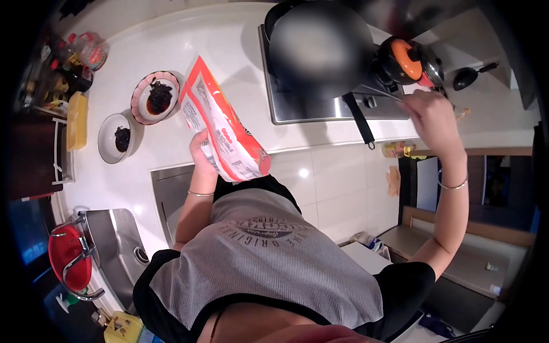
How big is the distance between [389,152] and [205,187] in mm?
1889

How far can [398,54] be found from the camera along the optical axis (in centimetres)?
45.6

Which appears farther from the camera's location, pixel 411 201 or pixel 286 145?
pixel 411 201

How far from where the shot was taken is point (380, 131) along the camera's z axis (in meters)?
0.659

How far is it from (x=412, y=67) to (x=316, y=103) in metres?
0.471

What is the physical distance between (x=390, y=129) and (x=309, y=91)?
40.5cm

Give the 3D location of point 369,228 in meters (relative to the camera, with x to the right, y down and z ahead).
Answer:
(1.035, 0.707, 1.679)

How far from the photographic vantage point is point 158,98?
16.78 inches

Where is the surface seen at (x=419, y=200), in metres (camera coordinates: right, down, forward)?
(2.237, 0.546, 2.045)

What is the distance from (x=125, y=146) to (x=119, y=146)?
2.7 cm

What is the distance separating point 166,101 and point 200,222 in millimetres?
378

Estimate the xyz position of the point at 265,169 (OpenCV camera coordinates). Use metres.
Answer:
(-0.020, 0.008, 0.310)

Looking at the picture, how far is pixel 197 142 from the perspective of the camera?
0.307 m

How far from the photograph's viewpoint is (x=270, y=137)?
0.531 m

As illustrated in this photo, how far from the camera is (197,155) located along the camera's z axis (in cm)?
33.1

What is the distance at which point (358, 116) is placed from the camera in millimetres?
403

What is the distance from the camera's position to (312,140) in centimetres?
56.7

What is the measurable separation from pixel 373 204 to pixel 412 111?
1764 mm

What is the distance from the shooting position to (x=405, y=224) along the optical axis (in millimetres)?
1791
